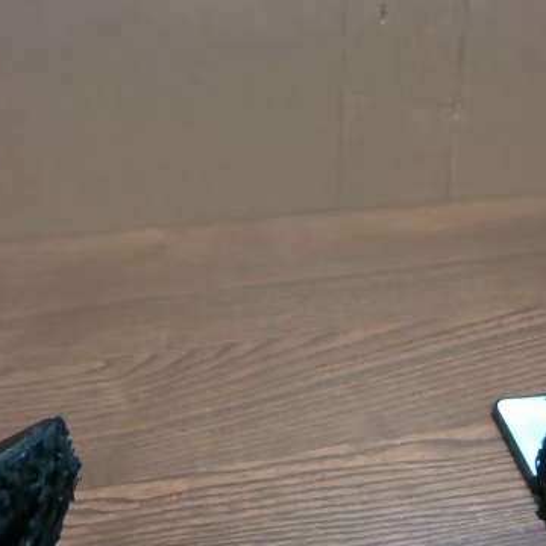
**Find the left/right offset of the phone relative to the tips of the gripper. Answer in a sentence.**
The lateral offset of the phone from the gripper fingertips is 13.4 centimeters to the right.

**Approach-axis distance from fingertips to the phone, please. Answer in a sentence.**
Counting only the direction the gripper points, the phone is ahead of the jaw tips by 17.5 centimeters.

